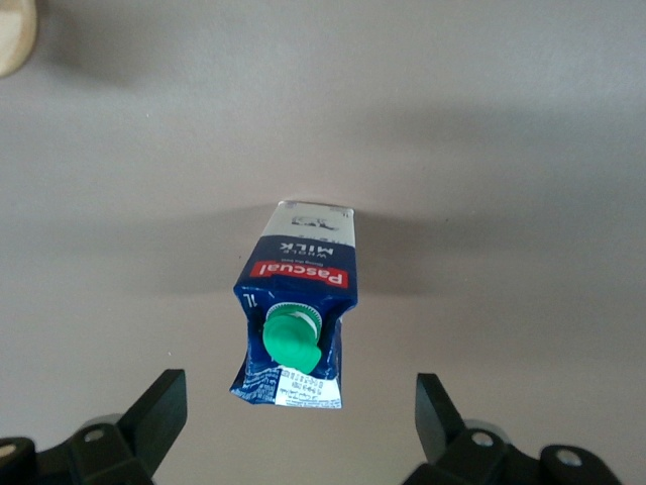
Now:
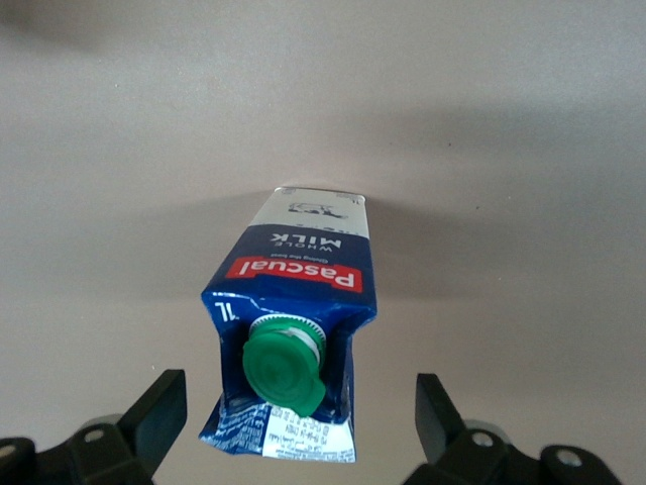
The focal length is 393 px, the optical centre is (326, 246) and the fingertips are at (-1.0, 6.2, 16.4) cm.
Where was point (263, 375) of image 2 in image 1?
[277, 345]
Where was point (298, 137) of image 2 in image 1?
[299, 158]
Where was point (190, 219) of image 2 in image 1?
[206, 227]
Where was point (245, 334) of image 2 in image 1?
[264, 317]
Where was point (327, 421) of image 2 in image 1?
[322, 378]
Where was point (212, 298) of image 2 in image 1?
[241, 291]
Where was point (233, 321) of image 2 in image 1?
[256, 307]
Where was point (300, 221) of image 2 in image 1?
[301, 233]
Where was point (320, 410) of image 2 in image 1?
[316, 370]
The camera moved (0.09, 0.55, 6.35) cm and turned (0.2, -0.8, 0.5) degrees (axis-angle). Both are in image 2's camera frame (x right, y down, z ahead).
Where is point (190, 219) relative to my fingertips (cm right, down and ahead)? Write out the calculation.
In image 1: (206, 227)
Lens distortion: small
With the camera's turn undone = (206, 227) rotated by (-0.2, 0.8, -0.5) degrees = (212, 229)
Disparity in x = 212 - 190 = 22 px
Pixels from centre = 212 - 326 = -114 px
Depth = (focal length * move right - pixels from centre * move ahead) / disparity = (393 * 0.09 - (-114) * 6.35) / 22 = (35.37 - (-723.9)) / 22 = 759.27 / 22 = 34.5 cm
Right of the camera = (x - centre x) * depth / focal length = (190 - 326) * 34.5 / 393 = -11.9 cm
Down from the camera = (y - centre y) * depth / focal length = (219 - 246) * 34.5 / 393 = -2.4 cm
Offset = (right, down, depth) - fingertips = (-11.9, -2.4, 34.5) - (-1.0, 6.2, 16.4) = (-10.9, -8.6, 18.1) cm
Between the fingers? no
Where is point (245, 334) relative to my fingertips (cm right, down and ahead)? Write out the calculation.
In image 1: (264, 317)
Lens distortion: small
With the camera's turn undone = (264, 317) rotated by (-0.2, 0.8, -0.5) degrees = (270, 319)
Disparity in x = 270 - 245 = 25 px
Pixels from centre = 270 - 326 = -56 px
Depth = (focal length * move right - pixels from centre * move ahead) / disparity = (393 * 0.09 - (-56) * 6.35) / 25 = (35.37 - (-355.6)) / 25 = 390.97 / 25 = 15.6 cm
Right of the camera = (x - centre x) * depth / focal length = (245 - 326) * 15.6 / 393 = -3.2 cm
Down from the camera = (y - centre y) * depth / focal length = (334 - 246) * 15.6 / 393 = 3.5 cm
Offset = (right, down, depth) - fingertips = (-3.2, 3.5, 15.6) - (-1.0, 6.2, 16.4) = (-2.2, -2.7, -0.8) cm
Between the fingers? no
